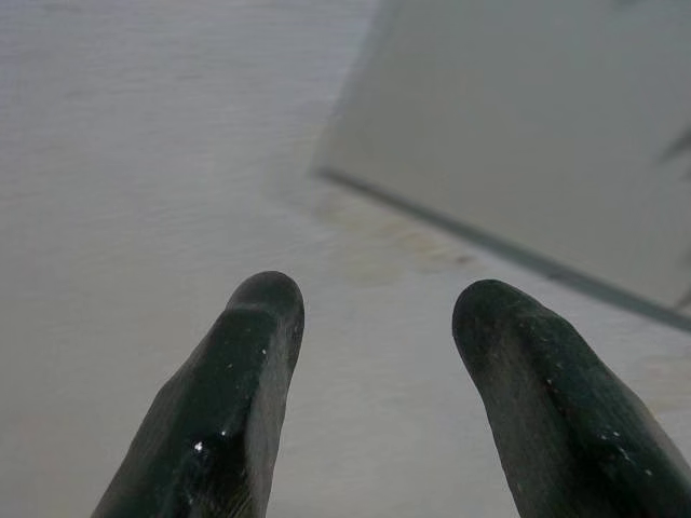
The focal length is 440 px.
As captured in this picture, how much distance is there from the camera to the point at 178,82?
196 millimetres

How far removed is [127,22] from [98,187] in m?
0.079

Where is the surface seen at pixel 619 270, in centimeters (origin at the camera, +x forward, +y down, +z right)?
(23.7, 0.6, 14.5)

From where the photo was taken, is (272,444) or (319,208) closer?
(272,444)

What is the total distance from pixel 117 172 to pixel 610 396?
0.732 ft

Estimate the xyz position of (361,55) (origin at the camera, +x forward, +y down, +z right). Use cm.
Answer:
(19.0, -8.8, 0.5)

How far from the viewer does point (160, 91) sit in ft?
0.648

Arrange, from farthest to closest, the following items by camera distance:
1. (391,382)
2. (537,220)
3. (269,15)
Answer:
(391,382) > (537,220) > (269,15)

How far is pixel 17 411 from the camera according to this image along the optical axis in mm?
293

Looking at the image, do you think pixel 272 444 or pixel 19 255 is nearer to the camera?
pixel 272 444

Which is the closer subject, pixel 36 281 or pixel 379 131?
pixel 379 131

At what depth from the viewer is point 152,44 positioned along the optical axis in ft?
0.617

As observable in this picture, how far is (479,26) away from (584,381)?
166mm

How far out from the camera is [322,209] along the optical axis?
225 mm

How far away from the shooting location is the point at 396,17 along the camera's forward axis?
18.2 cm

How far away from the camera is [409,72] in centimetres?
19.2

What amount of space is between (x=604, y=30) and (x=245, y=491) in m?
0.211

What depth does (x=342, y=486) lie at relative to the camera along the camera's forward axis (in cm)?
33.2

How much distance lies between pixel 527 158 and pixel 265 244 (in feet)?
0.449

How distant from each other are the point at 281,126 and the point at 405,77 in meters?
0.060

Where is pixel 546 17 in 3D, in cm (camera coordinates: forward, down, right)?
(17.9, -9.9, 8.1)

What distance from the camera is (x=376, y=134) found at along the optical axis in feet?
0.675

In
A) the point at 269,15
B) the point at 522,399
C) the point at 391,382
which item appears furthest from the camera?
the point at 391,382
